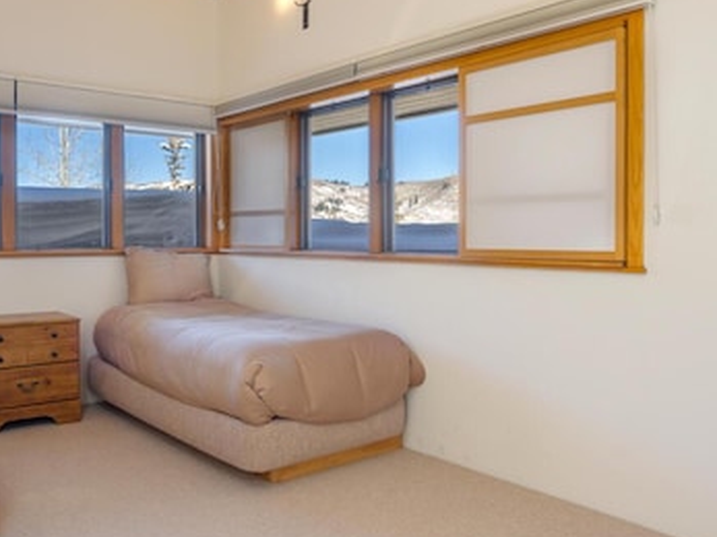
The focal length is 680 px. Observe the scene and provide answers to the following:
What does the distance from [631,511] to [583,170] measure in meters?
1.33

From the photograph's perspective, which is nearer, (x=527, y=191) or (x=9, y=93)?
(x=527, y=191)

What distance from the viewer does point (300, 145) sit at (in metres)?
4.42

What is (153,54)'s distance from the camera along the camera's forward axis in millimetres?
4574

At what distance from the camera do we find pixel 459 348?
3.37 m

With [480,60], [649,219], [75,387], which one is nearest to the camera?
[649,219]

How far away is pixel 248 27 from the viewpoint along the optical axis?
15.2ft

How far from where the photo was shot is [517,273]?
3149 millimetres

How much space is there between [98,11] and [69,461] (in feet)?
9.47

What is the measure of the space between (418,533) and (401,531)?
0.06 meters

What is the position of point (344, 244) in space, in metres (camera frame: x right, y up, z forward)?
(-0.10, 0.15, 4.20)

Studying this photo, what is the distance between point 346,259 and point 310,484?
137cm

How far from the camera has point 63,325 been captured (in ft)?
12.3

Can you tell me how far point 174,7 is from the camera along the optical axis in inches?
184

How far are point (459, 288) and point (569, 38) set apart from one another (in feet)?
3.91

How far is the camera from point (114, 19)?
4375 mm

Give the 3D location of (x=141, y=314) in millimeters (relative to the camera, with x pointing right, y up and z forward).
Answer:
(-1282, -275, 3908)

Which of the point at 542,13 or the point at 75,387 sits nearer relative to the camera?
the point at 542,13

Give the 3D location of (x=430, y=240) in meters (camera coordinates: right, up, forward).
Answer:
(0.37, 0.15, 3.72)

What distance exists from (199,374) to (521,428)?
1.45 meters

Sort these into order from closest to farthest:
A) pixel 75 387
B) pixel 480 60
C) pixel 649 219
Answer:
pixel 649 219 < pixel 480 60 < pixel 75 387

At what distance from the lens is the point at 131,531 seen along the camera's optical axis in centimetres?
245

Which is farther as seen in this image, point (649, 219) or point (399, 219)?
point (399, 219)
